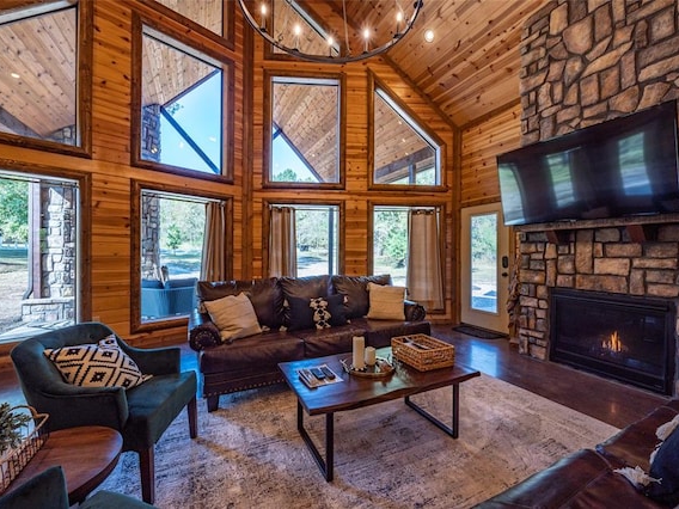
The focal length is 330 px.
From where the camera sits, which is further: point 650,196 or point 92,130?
point 92,130

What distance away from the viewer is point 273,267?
5.16 meters

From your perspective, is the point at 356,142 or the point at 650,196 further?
the point at 356,142

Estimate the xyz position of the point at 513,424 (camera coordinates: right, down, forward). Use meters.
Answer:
(1.27, 1.25, 2.39)

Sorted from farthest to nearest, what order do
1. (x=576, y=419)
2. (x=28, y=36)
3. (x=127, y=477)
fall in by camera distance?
1. (x=28, y=36)
2. (x=576, y=419)
3. (x=127, y=477)

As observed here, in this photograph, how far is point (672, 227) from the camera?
2.79 metres

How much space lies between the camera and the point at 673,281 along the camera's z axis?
278 centimetres

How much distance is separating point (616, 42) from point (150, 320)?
6.03 meters

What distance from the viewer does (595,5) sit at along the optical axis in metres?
3.23

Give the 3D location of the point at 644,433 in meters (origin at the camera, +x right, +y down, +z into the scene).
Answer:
(1.41, 0.83, 1.51)

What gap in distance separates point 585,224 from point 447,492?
9.20 ft

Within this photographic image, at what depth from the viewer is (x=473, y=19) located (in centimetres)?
415

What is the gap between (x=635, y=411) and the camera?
8.57 ft

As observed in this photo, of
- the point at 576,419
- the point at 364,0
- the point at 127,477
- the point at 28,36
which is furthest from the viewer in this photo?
the point at 364,0

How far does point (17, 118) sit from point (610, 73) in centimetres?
600

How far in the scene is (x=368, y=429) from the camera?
2343 millimetres

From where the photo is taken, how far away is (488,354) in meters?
4.02

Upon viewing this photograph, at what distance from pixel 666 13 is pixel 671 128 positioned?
1.12 meters

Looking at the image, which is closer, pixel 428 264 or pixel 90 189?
pixel 90 189

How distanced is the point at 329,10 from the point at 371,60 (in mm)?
1083

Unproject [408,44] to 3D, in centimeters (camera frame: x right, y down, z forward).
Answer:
(106, -324, 502)

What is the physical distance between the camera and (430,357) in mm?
2280

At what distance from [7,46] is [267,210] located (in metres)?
3.29
